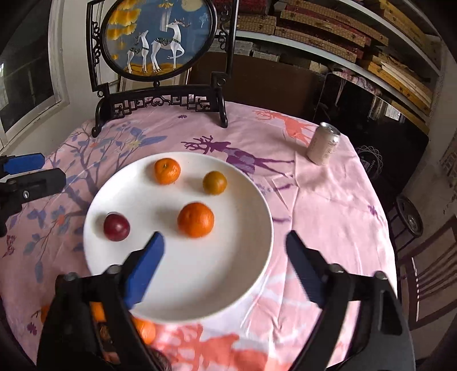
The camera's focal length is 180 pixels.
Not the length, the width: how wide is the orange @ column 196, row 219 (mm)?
approximately 43 millimetres
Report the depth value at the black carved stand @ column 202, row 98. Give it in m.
approximately 0.457 metres
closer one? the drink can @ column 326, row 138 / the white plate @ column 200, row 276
the white plate
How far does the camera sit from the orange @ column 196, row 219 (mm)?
approximately 198 millimetres
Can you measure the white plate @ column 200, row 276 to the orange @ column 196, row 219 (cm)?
approximately 6.9 centimetres
